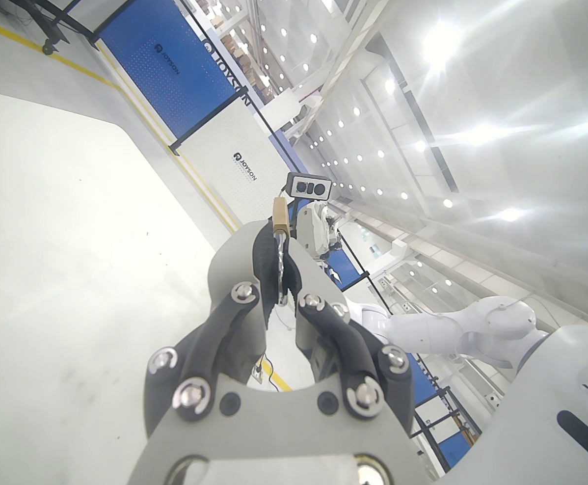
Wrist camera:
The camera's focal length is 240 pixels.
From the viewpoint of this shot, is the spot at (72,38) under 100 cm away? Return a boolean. false
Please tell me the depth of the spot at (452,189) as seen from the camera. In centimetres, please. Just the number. 502
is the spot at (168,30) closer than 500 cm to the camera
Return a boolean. true
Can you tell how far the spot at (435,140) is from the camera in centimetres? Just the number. 469
